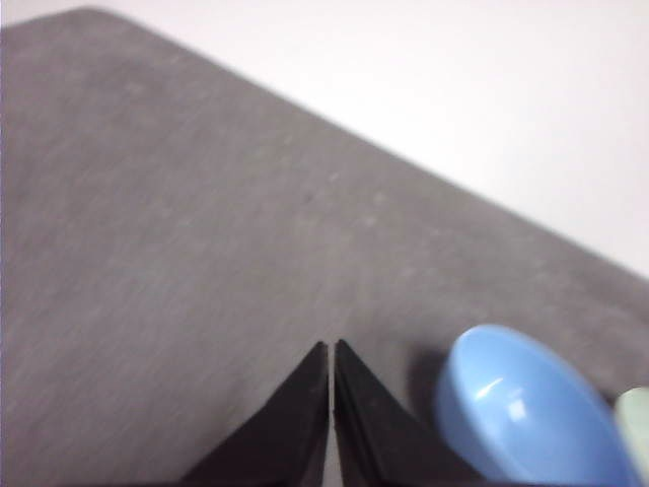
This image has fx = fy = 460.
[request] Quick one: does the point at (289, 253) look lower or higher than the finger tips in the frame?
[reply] higher
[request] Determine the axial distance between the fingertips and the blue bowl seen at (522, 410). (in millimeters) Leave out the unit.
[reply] 177
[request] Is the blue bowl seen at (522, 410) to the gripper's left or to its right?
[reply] right
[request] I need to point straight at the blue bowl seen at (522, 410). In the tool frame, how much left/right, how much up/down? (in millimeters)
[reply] 142 to the right, 168 down
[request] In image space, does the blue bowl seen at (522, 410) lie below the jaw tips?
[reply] yes
